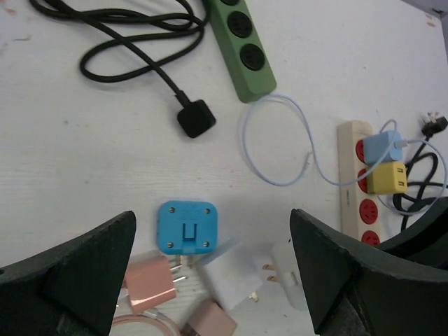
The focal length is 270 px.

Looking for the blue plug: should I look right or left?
right
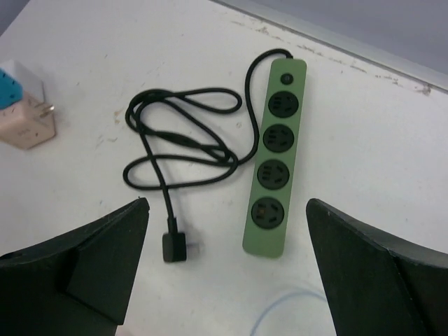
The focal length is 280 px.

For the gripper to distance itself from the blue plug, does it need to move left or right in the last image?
right
